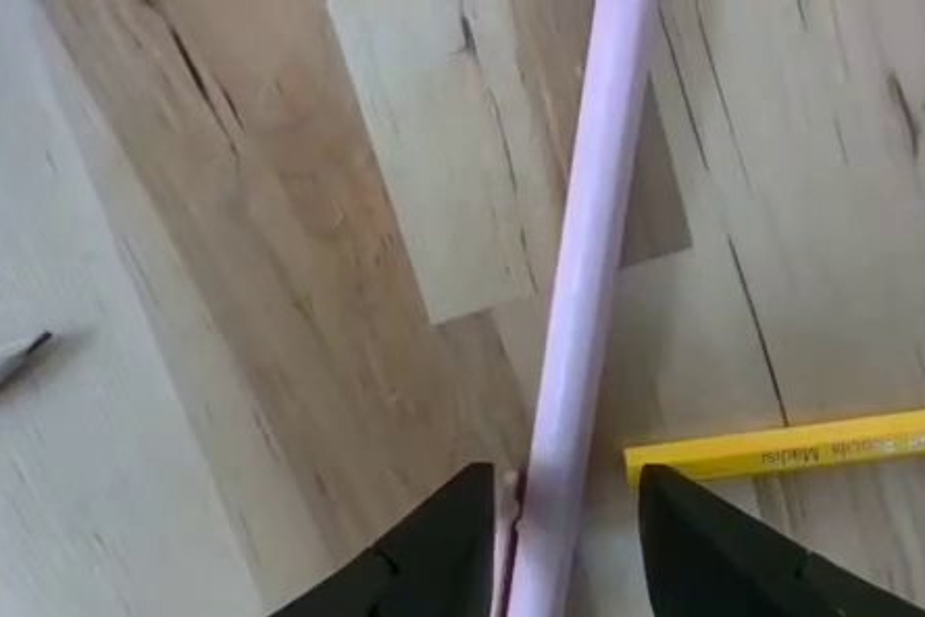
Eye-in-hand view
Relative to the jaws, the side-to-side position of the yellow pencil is 55 millimetres to the right.
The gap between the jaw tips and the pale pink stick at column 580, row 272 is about 36 millimetres.
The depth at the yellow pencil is 111 millimetres.
